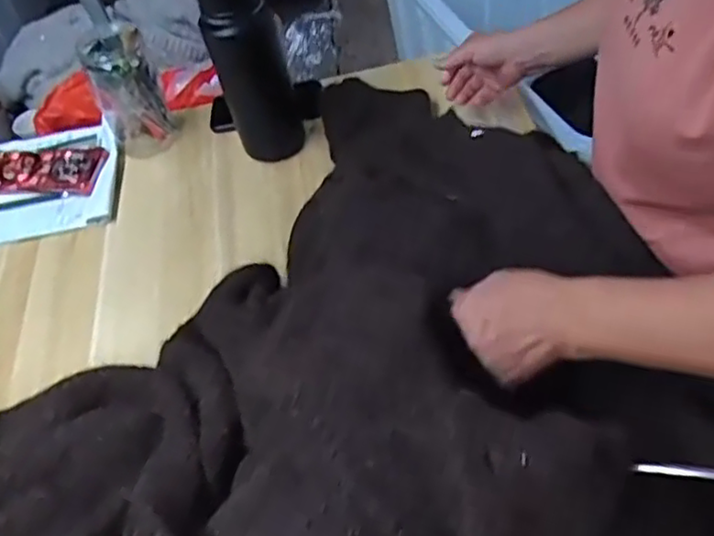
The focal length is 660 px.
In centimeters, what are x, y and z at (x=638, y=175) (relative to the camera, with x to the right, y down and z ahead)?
(20.8, -6.8, 47.6)

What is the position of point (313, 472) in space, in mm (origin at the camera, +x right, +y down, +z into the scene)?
(-26, 125, 405)

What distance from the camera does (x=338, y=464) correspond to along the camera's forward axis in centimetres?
39.5

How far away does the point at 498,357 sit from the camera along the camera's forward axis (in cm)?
44.8

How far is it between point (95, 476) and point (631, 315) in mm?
446

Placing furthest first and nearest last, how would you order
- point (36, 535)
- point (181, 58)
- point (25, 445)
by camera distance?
point (181, 58) → point (25, 445) → point (36, 535)

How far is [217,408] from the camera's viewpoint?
0.532 meters

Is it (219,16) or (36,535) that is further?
(219,16)

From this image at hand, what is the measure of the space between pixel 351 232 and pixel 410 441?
28.3 centimetres

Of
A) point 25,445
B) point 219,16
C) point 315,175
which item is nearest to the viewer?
point 25,445

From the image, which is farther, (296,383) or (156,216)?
(156,216)

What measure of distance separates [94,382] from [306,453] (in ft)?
0.966

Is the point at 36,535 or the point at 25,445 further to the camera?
the point at 25,445

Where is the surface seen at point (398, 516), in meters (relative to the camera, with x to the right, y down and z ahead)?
(0.024, 0.142, 0.376)

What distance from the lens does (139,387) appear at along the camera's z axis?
613mm

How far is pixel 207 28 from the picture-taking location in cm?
71.5

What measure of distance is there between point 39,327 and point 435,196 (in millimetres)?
469

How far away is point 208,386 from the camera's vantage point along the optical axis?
0.558m

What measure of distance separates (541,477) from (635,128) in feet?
0.859

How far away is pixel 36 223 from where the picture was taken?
0.830 metres

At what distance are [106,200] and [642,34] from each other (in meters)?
0.630

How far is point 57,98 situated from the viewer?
1031mm

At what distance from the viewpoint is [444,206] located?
0.619 meters
